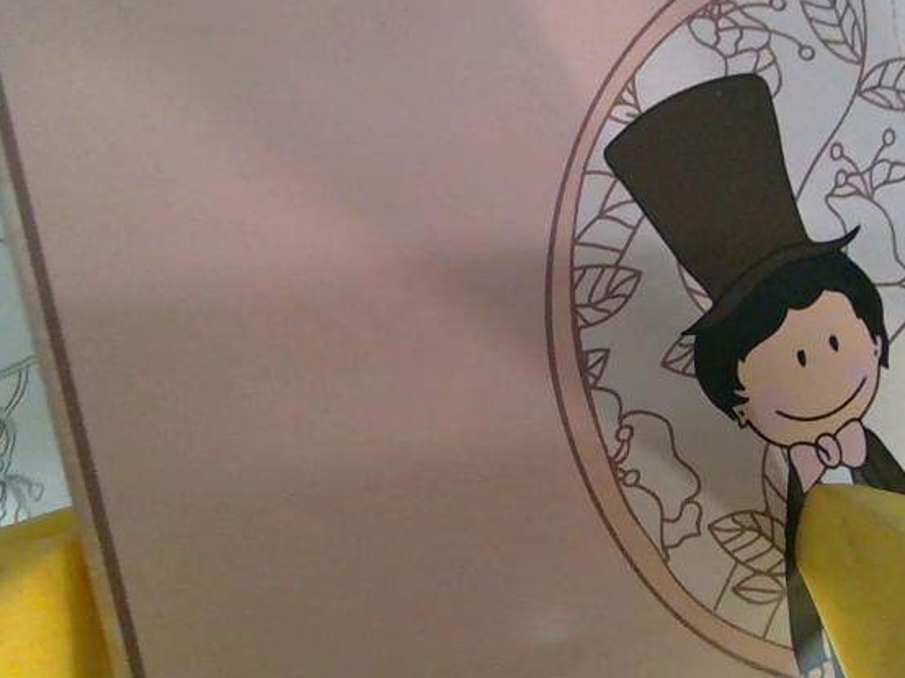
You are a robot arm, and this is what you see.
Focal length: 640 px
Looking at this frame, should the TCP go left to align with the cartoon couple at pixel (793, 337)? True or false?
False
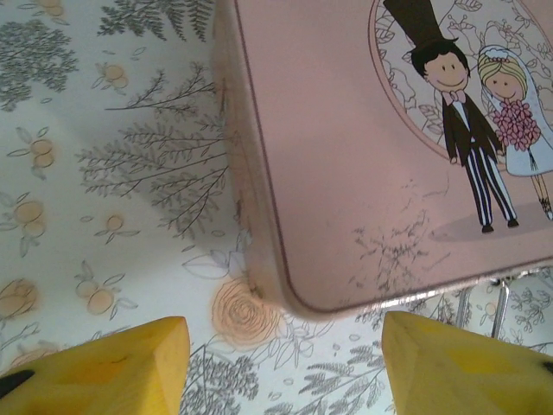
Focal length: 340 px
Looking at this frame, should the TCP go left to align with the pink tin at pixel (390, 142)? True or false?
False
